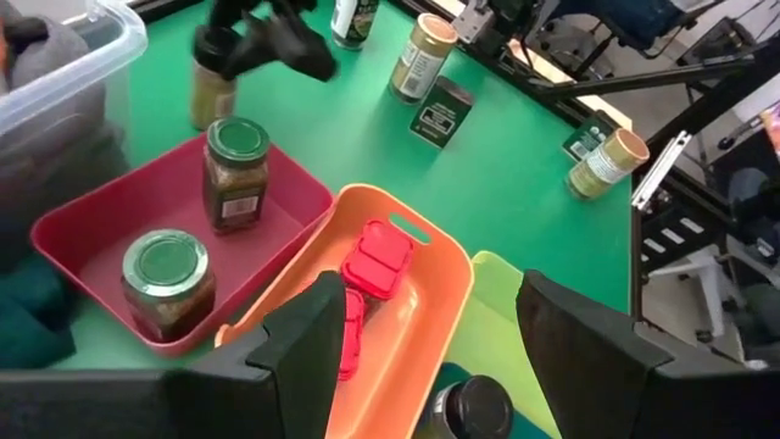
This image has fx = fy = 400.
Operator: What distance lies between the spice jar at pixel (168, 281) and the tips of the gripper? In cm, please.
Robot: Estimated at 18.4 centimetres.
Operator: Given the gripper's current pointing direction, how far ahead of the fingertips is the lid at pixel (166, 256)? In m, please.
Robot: I'd say 0.116 metres.
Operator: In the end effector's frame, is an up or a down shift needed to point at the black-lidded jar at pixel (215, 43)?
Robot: Go up.
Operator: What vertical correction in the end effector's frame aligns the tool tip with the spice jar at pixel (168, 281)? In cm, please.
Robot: It's 5.4 centimetres down in the gripper's frame.
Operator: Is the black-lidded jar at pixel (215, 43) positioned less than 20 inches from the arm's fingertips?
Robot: Yes
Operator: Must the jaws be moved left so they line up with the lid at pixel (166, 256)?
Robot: Yes
